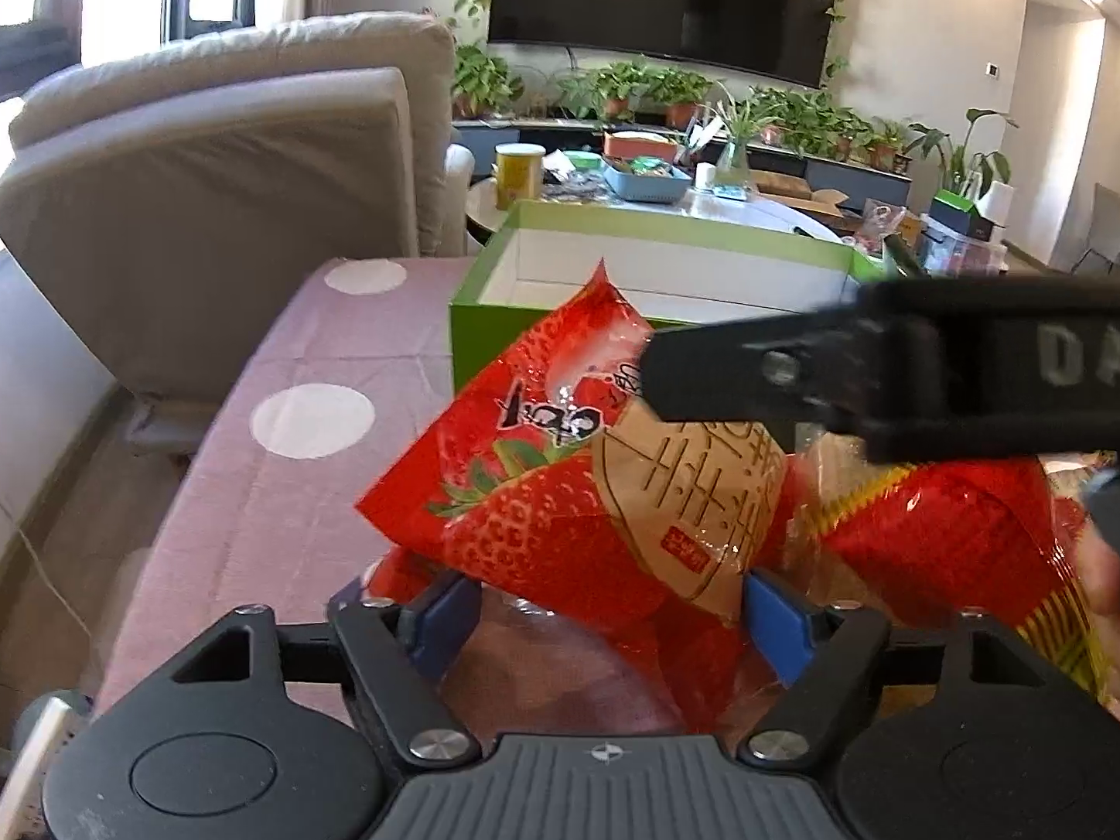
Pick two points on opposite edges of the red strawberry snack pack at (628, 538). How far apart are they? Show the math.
True span: about 10.9 cm
Opposite edges: (471, 381), (742, 651)
Span in pixels = sqrt((742 - 471)^2 + (651 - 381)^2) = 383 px
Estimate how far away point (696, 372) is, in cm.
10.8
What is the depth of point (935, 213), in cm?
237.9
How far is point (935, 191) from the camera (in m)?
2.59
